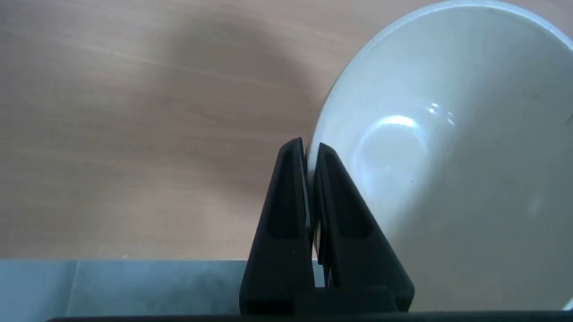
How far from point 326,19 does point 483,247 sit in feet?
0.706

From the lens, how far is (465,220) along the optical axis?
0.551 ft

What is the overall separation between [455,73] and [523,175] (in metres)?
0.069

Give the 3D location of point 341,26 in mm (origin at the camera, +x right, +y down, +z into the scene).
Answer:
(52, -128, 266)

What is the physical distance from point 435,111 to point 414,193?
0.162 feet

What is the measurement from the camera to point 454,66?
0.146 m

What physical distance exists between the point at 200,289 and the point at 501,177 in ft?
2.842

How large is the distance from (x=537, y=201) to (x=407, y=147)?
7.2 centimetres

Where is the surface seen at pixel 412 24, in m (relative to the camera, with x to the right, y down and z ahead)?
(0.053, -0.059, 0.120)

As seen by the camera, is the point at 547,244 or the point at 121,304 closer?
the point at 547,244

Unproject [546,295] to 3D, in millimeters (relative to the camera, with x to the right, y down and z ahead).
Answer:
(124, 62, 136)

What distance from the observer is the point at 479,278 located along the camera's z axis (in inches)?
6.02

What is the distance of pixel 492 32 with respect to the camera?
0.422 feet

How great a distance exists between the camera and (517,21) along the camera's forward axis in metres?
0.122

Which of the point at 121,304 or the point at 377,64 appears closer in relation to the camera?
the point at 377,64

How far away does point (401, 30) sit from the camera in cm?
12.3

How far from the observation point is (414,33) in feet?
0.414

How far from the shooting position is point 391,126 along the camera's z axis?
16.7 cm

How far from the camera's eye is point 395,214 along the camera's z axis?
0.173 meters

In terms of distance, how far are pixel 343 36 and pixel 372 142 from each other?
144 millimetres
